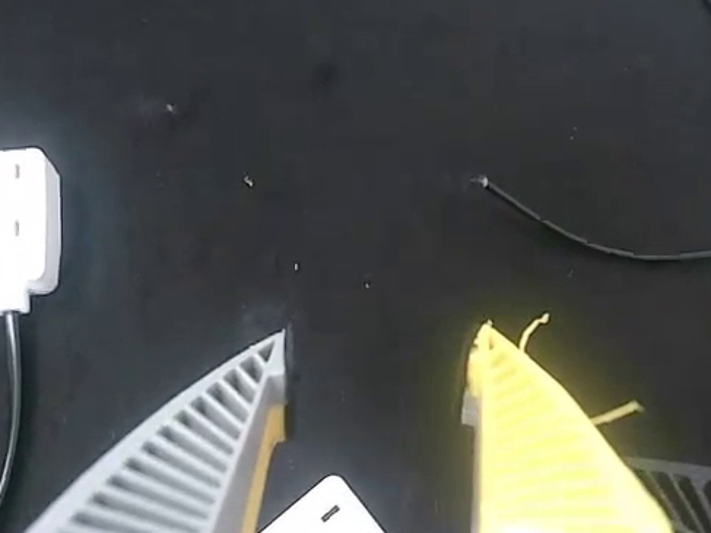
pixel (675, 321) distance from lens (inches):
10.2
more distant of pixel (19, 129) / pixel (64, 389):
pixel (19, 129)
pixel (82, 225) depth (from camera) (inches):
10.2
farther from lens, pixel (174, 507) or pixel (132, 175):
pixel (132, 175)
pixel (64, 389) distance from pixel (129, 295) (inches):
1.5
